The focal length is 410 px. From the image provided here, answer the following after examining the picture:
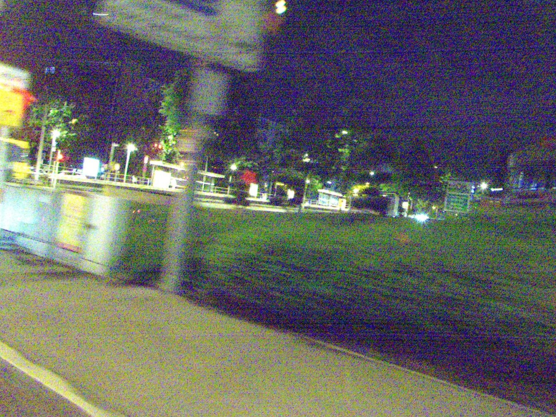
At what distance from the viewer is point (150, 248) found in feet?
26.8

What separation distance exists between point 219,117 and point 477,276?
384cm

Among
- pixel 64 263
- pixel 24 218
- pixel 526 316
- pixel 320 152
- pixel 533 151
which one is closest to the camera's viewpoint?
pixel 526 316

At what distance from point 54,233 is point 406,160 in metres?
62.9

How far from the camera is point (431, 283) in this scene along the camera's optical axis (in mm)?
4115

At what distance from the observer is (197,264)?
7.00 meters

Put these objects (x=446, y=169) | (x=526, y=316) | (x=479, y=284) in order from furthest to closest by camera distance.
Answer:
(x=446, y=169) → (x=479, y=284) → (x=526, y=316)

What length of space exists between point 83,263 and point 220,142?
2530cm

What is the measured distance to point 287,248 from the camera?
5.04 meters

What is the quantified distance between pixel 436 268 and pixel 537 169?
191ft

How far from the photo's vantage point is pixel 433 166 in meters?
63.8

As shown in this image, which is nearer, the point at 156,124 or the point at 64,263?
the point at 64,263

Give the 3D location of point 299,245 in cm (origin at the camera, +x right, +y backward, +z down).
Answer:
(28, -502, 43)

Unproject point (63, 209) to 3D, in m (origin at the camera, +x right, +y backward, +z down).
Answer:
(-3.47, -6.99, 0.01)

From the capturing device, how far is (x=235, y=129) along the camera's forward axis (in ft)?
98.4

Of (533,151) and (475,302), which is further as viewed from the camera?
(533,151)

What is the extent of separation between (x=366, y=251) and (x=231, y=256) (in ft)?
5.41

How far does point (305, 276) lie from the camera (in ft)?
15.7

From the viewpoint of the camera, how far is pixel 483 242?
4.74 metres

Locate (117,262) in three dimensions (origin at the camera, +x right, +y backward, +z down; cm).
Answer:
(-245, -650, 79)

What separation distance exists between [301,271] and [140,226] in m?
6.50

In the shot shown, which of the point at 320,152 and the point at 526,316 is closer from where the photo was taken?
the point at 526,316

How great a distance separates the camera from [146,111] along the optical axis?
6299 cm
